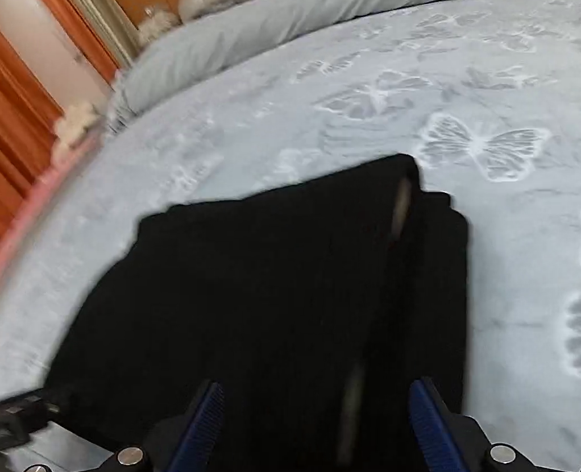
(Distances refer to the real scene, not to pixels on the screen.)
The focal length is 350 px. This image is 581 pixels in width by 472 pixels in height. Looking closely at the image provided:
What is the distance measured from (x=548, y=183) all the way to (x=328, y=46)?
595 millimetres

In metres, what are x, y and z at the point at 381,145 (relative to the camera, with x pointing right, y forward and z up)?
(0.080, 0.306, 0.084)

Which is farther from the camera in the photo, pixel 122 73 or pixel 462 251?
pixel 122 73

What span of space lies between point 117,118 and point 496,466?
4.780 feet

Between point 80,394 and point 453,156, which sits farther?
point 453,156

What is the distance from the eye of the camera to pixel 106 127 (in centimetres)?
124.2

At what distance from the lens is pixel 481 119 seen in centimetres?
27.1

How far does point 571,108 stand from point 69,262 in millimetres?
725

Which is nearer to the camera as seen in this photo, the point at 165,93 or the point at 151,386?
the point at 151,386

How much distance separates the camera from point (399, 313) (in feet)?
0.495

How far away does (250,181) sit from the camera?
0.369m

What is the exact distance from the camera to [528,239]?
17.4 centimetres

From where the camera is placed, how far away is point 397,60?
1.469 ft

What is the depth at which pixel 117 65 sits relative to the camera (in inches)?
73.36

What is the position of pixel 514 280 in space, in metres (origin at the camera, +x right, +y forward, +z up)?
(0.120, 0.162, -0.019)

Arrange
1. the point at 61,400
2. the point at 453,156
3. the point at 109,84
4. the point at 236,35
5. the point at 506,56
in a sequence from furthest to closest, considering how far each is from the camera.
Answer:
1. the point at 109,84
2. the point at 236,35
3. the point at 506,56
4. the point at 453,156
5. the point at 61,400

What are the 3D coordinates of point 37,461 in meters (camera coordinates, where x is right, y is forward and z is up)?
(-0.272, 0.237, -0.213)

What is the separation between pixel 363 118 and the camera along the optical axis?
356 millimetres

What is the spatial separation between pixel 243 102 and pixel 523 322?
1.878ft

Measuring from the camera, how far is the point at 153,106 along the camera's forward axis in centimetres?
117.1

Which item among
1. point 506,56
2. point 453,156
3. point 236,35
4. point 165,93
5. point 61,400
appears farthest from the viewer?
point 165,93

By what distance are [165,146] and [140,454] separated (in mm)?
674

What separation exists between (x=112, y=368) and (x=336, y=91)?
0.414 meters
